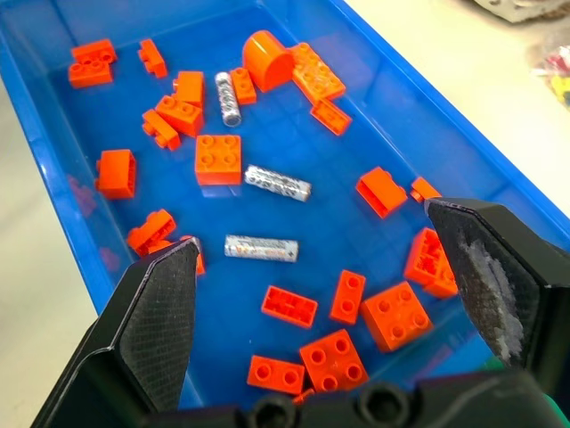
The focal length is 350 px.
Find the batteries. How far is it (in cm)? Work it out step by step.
Pixel: (277, 181)
Opposite edges: (245, 172), (310, 193)
Size in the image = √((310 − 245)² + (193 − 172)²) = 68 px
Actual size ≈ 4.4 cm
Depth = focal length × actual size / size in the image = 350 × 4.4 / 68 = 22.6 cm
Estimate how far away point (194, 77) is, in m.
0.261
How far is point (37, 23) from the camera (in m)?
0.242
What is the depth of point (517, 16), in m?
0.334
